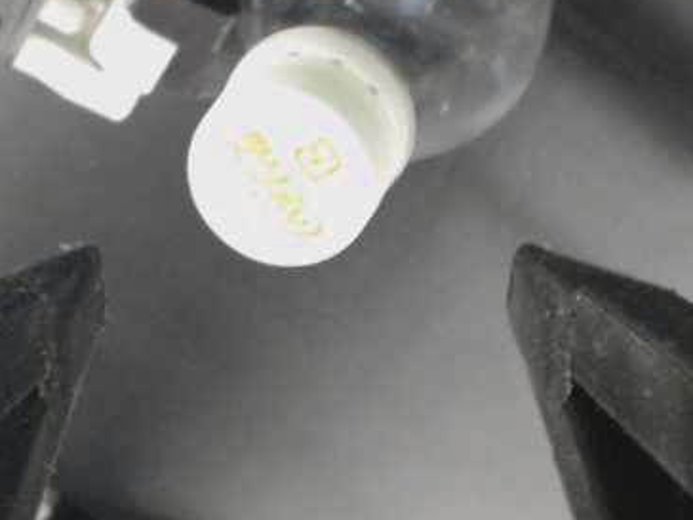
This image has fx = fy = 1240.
<question>What's the camera depth reading for the spot at pixel 208,376?</question>
<answer>0.46 m</answer>
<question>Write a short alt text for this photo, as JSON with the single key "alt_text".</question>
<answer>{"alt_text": "Gripper's view of a clear container with a white cap on a grey surface"}</answer>
<question>Let me know whether the cap at pixel 299,151 is farther from the camera than 0.5 m. True or false?</question>
<answer>False</answer>
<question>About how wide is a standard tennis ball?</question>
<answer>A standard tennis ball is about 6.7 cm across.</answer>
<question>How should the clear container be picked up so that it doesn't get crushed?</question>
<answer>Close the jaws slowly and grip it lightly, as its clear walls may be thin and could dent.</answer>
<question>How far is it from the spot at pixel 678,311 over to the cap at pixel 299,151?</question>
<answer>0.08 m</answer>
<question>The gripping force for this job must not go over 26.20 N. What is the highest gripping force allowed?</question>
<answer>The highest gripping force allowed is 26.20 N.</answer>
<question>Where along the depth axis is the spot at pixel 551,65, counting from the camera?</question>
<answer>0.37 m</answer>
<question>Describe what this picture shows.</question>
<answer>Two dark gripper jaws point over a grey surface towards a clear container with a white cap marked in yellow, with another white object at the upper left.</answer>
